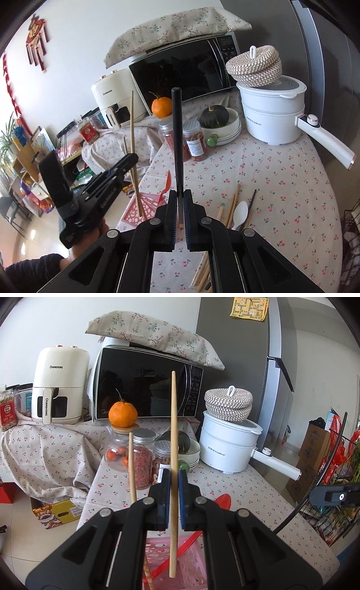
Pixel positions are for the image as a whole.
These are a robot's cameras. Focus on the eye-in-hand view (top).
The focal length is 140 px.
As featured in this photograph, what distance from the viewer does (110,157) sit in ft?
2.249

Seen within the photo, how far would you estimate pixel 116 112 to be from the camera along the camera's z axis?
0.594 m

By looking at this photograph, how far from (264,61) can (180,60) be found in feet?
1.104

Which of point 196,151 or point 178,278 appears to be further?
point 196,151

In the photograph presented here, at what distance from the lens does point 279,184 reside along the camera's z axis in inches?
10.89

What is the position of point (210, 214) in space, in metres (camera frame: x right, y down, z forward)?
(0.067, 0.128, 0.298)

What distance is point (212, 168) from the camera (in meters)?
0.398

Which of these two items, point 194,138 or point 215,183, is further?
point 194,138

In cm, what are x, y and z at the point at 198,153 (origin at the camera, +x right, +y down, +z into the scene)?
(5.2, -1.4, 41.5)

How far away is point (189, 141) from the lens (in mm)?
392

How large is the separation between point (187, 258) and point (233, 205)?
0.506 ft

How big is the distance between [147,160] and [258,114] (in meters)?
0.574

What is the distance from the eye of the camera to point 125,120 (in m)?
0.632

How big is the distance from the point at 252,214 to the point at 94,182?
315mm

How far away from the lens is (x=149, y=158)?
0.728m

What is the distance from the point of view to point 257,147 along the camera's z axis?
1.286 ft

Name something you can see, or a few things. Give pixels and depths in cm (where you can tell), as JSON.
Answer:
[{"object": "basket", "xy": [144, 210]}, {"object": "black chopstick", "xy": [177, 139]}, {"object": "tabletop", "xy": [292, 191], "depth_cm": 24.4}, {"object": "loose wooden chopsticks", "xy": [233, 207], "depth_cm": 28.1}]
